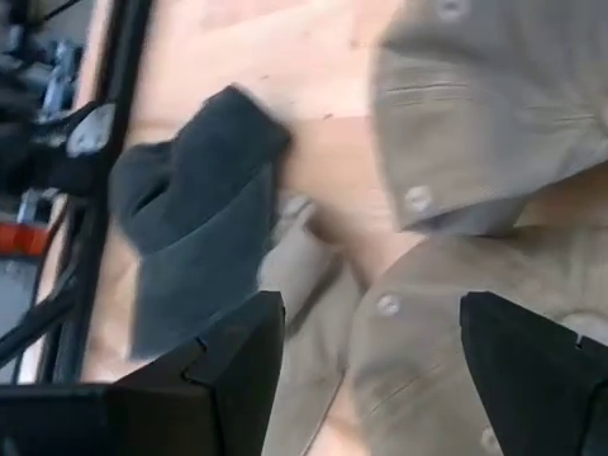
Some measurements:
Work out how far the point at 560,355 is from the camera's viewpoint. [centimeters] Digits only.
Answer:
6.5
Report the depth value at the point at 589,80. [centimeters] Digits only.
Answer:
12.4
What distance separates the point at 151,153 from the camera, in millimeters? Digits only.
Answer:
356
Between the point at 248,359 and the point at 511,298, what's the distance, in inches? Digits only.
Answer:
4.1
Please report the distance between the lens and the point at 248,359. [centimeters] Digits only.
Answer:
7.5
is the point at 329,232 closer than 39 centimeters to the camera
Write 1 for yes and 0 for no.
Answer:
1
